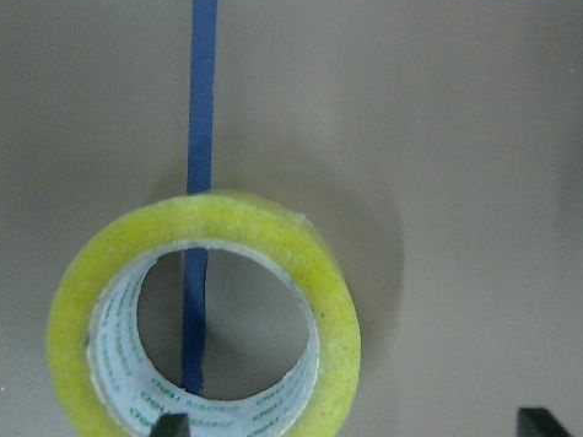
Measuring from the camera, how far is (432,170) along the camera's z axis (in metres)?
0.24

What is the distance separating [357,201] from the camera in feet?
0.79

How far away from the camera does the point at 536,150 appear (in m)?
0.23

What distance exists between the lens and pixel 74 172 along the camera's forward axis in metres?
0.24

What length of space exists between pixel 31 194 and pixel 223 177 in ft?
0.27

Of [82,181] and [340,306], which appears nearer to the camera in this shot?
[340,306]

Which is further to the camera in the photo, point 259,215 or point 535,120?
point 535,120

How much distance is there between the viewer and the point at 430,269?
0.24m

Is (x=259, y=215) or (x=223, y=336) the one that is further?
(x=223, y=336)

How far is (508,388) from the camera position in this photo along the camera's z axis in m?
0.25

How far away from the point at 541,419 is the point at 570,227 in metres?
0.13

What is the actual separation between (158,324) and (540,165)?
0.577 feet

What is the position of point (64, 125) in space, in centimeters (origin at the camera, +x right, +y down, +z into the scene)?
(-9.5, -3.9, 24.1)

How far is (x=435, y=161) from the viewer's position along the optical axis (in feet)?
0.78

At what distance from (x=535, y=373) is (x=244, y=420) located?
12.7 cm

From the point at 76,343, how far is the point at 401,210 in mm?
136

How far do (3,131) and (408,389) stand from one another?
0.672 ft

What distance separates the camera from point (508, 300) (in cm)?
24.2

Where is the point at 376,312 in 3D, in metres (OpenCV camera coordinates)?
(0.037, 0.041, 0.245)

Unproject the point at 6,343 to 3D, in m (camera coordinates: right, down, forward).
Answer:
(-0.125, 0.055, 0.254)

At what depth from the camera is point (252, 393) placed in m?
0.25
